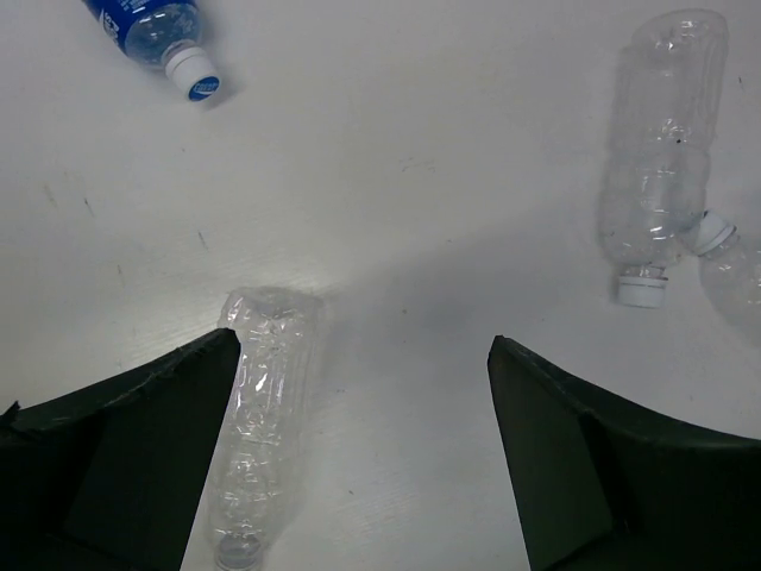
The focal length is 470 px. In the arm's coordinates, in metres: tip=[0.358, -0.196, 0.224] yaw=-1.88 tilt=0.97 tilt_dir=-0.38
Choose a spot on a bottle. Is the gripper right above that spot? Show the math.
Bottle: pixel (672, 64)
Spot straight below the gripper: (346, 335)
Gap right in the picture: about 0.260 m
Gap up in the picture: about 0.221 m
Picture right, in the arm's axes = (cos(yaw), sin(yaw)) = (cos(-1.88), sin(-1.88)) = (-0.304, -0.953)
Picture up, in the arm's axes = (-sin(yaw), cos(yaw)) = (0.953, -0.304)
Move = gap right * picture right + gap up * picture up = 0.260 * (-0.304, -0.953) + 0.221 * (0.953, -0.304) = (0.132, -0.315) m
New position = tip + move = (0.358, -0.196) + (0.132, -0.315) = (0.490, -0.511) m
Length of the move = sqrt(0.132^2 + (-0.315)^2) = 0.342 m
Lined up (within 0.02 m)? 0.342 >= 0.02, so no
